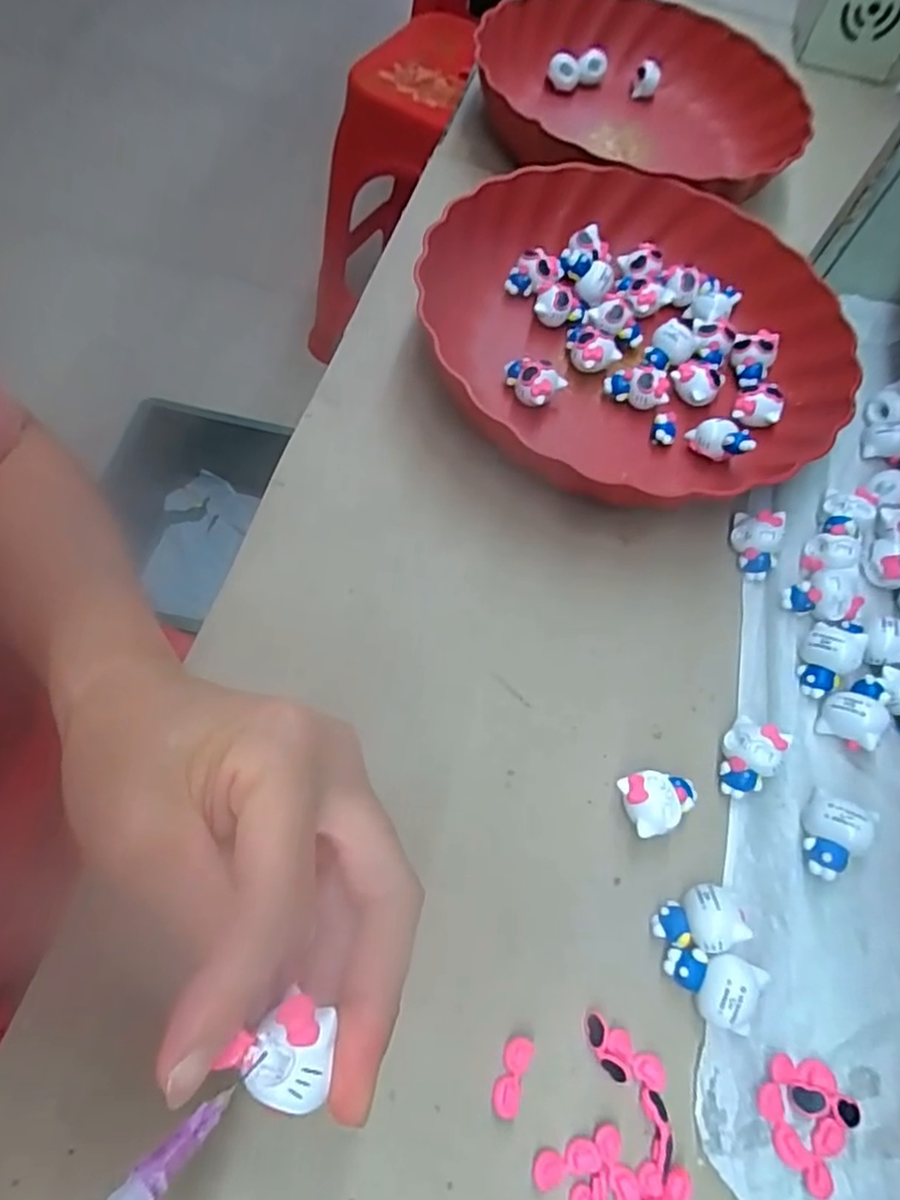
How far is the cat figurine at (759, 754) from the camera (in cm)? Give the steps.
Opposite edges: (772, 724), (729, 797)
Actual size ≈ 3.8 cm
Apparent size = √((772 − 729)² + (797 − 724)²) = 85 px
Focal length ≈ 670 px
Depth = focal length × actual size / apparent size = 670 × 3.8 / 85 = 30.0 cm
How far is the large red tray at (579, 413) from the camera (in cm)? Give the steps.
Opposite edges: (426, 338), (857, 338)
Actual size ≈ 25.1 cm
Apparent size = 857 − 426 = 431 px
Depth = focal length × actual size / apparent size = 670 × 25.1 / 431 = 39.0 cm
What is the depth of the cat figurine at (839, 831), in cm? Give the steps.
Opposite edges: (824, 792), (825, 881)
Actual size ≈ 3.6 cm
Apparent size = √((825 − 824)² + (881 − 792)²) = 89 px
Depth = focal length × actual size / apparent size = 670 × 3.6 / 89 = 27.1 cm
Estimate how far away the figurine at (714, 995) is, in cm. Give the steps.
Opposite edges: (663, 964), (758, 1004)
Actual size ≈ 3.9 cm
Apparent size = √((758 − 663)² + (1004 − 964)²) = 103 px
Depth = focal length × actual size / apparent size = 670 × 3.9 / 103 = 25.4 cm
